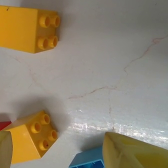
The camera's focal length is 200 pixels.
right of the claw: the yellow lego at (x=33, y=136)? Return a boolean.

False

Tell me the distance from the camera to the yellow lego at (x=33, y=136).

16.4 centimeters

